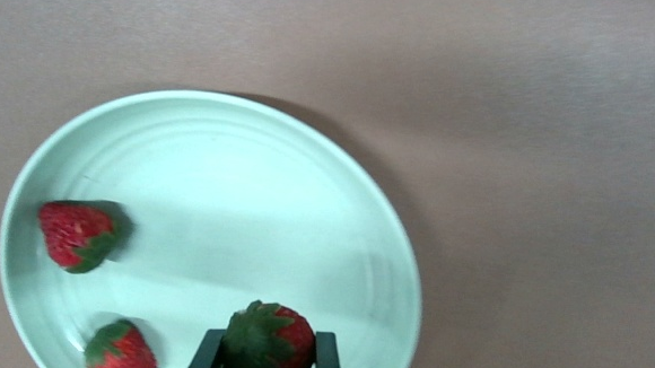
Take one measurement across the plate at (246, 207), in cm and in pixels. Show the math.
Actual size ≈ 18.5 cm
Opposite edges: (0, 241), (409, 244)
Size in the image = √((409 − 0)² + (244 − 241)²) = 409 px
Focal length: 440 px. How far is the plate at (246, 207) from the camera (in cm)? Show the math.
Distance = focal length × actual size / size in the image = 440 × 18.5 / 409 = 19.9 cm
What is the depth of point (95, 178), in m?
0.21
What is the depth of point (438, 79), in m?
0.18
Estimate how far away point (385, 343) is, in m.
0.21
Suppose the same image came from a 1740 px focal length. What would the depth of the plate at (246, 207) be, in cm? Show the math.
Distance = focal length × actual size / size in the image = 1740 × 18.5 / 409 = 78.7 cm
